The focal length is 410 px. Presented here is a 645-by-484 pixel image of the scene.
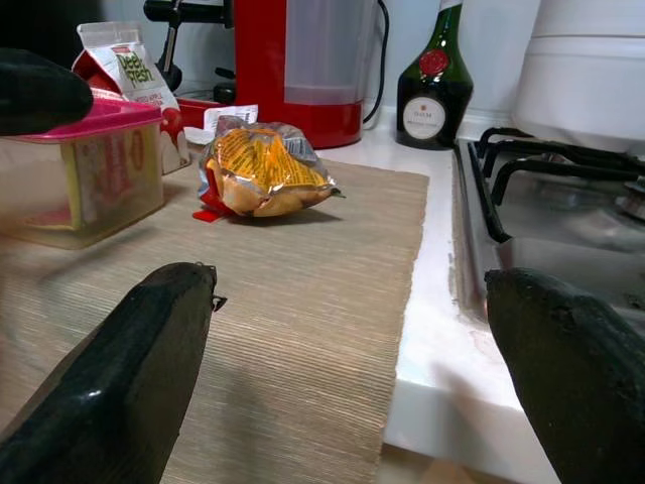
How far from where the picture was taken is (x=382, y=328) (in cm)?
17.2

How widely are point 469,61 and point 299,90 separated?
28.4 cm

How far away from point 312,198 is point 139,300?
0.191 metres

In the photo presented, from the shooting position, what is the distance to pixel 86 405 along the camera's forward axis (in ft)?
0.175

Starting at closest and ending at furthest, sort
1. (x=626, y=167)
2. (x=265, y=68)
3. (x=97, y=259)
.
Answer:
(x=97, y=259) < (x=626, y=167) < (x=265, y=68)

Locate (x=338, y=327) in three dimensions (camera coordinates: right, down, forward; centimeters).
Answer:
(0.8, 3.8, 17.0)

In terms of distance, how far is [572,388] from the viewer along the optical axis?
0.069m

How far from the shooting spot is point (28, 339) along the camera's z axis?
191 millimetres

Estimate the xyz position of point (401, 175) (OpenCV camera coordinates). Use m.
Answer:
(0.082, -0.060, 0.409)

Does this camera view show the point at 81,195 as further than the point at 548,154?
No

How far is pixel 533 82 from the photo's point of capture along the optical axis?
0.419m

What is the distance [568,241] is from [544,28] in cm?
26.6

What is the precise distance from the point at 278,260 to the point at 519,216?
183mm

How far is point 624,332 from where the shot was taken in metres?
0.066

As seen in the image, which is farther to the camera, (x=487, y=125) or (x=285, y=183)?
(x=487, y=125)

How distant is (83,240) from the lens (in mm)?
218

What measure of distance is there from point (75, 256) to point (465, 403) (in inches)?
7.64

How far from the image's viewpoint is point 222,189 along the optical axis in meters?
0.246

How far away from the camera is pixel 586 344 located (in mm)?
66

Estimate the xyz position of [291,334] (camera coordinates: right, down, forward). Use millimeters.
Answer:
(-11, 39, 163)

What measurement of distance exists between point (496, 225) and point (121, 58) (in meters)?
0.299

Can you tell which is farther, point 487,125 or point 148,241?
point 487,125

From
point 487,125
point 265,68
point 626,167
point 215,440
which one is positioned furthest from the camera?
point 487,125
